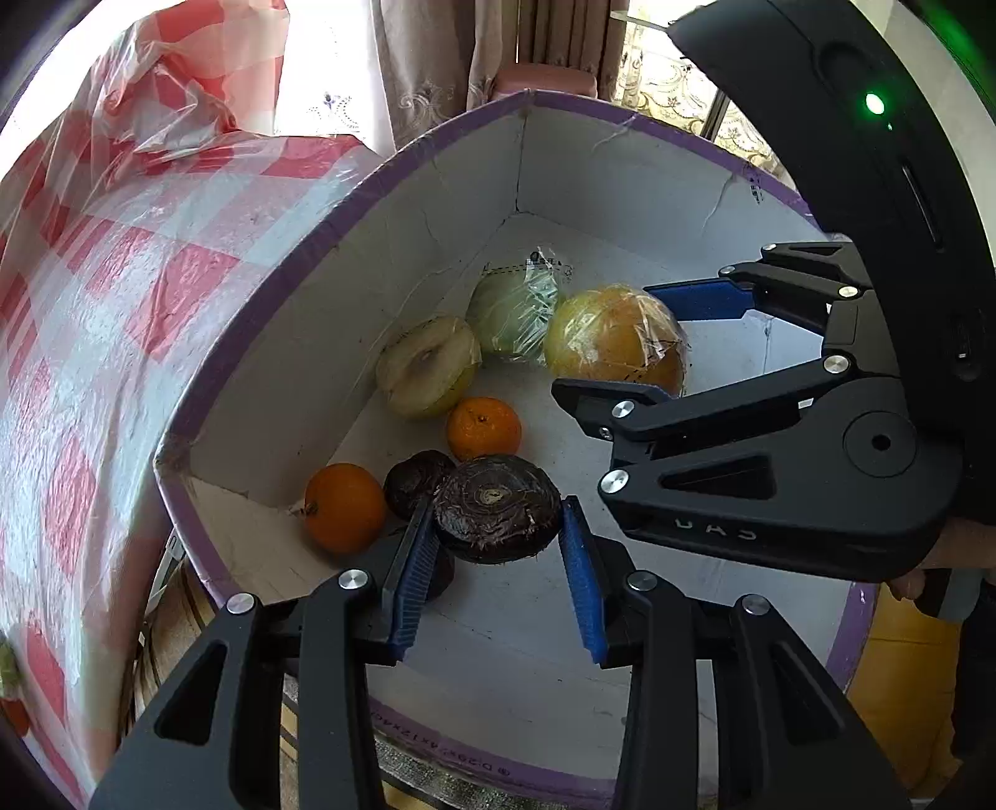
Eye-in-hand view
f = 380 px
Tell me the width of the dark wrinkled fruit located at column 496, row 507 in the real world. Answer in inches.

about 1.5in

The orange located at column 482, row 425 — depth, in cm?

about 18.3cm

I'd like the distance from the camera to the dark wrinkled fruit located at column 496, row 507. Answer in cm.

about 10.9cm

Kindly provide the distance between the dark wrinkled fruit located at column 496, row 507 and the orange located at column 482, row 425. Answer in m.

about 0.077m

